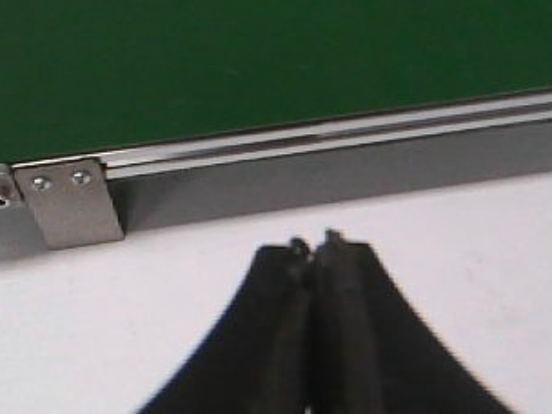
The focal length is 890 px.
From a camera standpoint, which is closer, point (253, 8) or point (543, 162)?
point (253, 8)

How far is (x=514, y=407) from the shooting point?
37.1 centimetres

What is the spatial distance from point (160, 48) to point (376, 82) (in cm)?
9.5

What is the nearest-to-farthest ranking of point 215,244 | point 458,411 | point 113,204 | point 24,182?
point 458,411, point 24,182, point 113,204, point 215,244

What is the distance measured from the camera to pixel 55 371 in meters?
0.39

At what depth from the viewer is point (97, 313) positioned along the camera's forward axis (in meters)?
0.40

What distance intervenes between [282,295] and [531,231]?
0.33 meters

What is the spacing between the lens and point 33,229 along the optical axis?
0.42 m

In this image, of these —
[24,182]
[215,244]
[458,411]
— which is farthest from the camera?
[215,244]

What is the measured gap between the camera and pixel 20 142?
1.183 feet

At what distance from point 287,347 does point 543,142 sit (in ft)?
1.21

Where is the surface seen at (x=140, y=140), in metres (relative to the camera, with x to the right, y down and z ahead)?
(-0.054, -0.027, 0.360)

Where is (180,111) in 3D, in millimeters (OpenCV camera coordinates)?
(-39, -39, 366)

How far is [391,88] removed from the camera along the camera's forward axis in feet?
1.21

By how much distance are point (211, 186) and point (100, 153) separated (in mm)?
82

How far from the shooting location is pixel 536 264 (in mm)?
405

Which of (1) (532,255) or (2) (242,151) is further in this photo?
(1) (532,255)

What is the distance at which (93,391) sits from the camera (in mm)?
385

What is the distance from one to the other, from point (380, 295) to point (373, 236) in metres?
0.31

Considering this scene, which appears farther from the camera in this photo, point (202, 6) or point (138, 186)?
point (138, 186)

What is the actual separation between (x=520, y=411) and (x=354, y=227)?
106mm

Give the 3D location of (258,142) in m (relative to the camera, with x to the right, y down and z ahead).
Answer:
(-0.007, -0.026, 0.365)

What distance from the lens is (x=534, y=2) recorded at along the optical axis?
0.39m
